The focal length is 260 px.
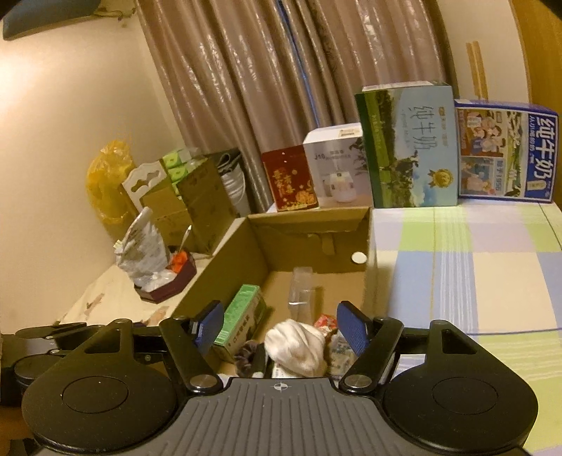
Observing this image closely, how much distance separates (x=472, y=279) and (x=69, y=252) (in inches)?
70.30

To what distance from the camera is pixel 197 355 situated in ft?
0.23

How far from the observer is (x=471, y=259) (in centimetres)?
37.4

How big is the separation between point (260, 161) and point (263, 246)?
1.31 meters

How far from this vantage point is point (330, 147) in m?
0.54

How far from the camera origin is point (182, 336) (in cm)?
7.9

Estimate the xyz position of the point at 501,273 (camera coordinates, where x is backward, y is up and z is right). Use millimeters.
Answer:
(-323, -51, 373)

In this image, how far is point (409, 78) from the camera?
1067mm

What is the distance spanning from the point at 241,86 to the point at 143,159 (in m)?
0.86

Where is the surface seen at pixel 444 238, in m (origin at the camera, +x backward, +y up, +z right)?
(-0.440, 0.010, 0.321)

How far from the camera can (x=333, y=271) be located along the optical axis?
0.46 meters

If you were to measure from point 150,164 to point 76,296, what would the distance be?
3.093 feet

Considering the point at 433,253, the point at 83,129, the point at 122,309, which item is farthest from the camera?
the point at 83,129

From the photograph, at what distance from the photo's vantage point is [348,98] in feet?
4.10

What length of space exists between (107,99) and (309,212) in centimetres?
175.9

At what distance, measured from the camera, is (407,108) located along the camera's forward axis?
0.42m

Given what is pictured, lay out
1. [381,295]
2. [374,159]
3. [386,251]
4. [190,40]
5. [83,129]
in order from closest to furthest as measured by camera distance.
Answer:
[381,295] < [386,251] < [374,159] < [83,129] < [190,40]

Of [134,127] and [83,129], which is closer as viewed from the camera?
[83,129]

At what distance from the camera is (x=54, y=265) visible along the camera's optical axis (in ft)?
3.65

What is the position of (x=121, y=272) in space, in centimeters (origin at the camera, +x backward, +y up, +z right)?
(-134.3, -17.4, -93.3)

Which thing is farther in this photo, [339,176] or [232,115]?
[232,115]

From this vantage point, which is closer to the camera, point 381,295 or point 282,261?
point 381,295

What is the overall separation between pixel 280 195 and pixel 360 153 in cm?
23.2
